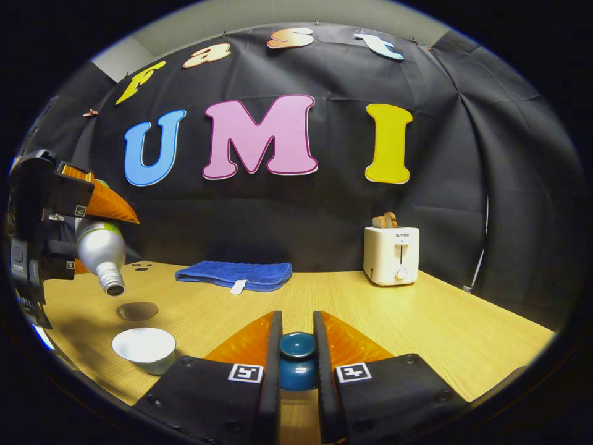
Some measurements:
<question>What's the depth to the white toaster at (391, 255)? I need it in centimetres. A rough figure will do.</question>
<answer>46 cm.</answer>
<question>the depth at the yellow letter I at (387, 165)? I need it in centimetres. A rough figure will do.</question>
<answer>57 cm.</answer>
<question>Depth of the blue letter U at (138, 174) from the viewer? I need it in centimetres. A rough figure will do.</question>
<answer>58 cm.</answer>
